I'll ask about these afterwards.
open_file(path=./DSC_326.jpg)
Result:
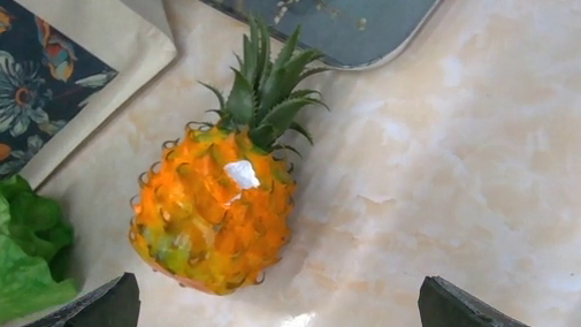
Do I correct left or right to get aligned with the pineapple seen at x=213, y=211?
left
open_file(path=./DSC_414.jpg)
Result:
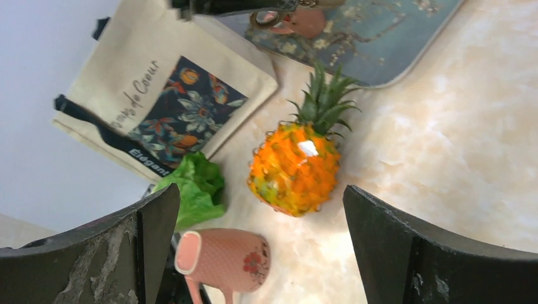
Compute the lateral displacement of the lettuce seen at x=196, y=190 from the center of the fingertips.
left 0.109 m
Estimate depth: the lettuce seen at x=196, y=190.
0.428 m
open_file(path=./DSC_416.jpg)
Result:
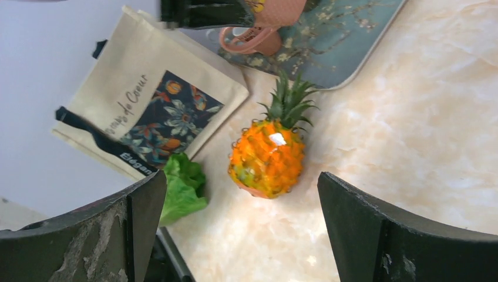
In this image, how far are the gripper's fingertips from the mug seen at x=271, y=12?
0.214 m
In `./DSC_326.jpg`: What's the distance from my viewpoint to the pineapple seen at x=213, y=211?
0.288 m
